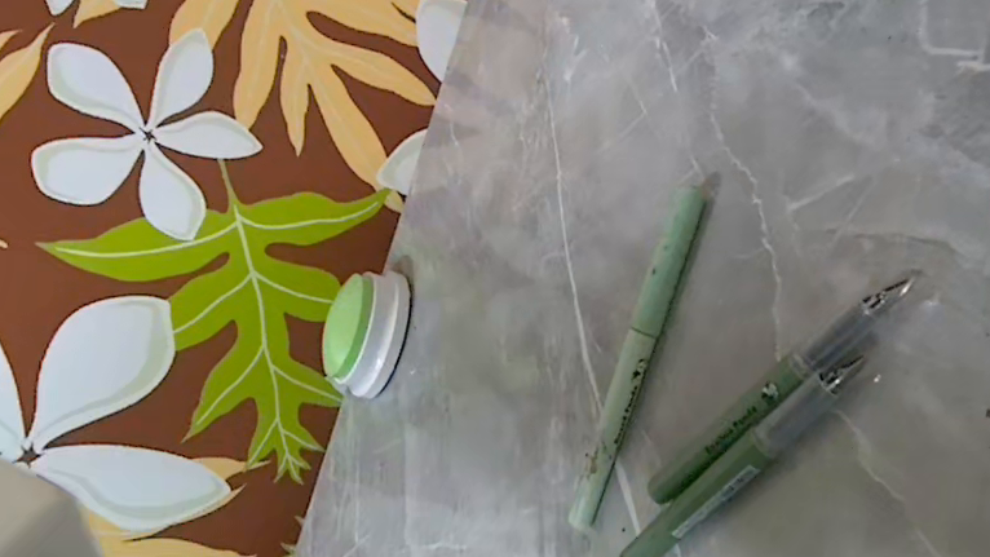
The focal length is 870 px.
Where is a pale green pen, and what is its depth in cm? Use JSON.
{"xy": [672, 256], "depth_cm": 34.7}
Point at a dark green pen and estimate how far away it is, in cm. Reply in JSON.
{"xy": [759, 450], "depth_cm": 27.9}
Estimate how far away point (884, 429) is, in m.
0.253
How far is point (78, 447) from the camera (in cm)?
64.2
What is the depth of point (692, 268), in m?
0.348
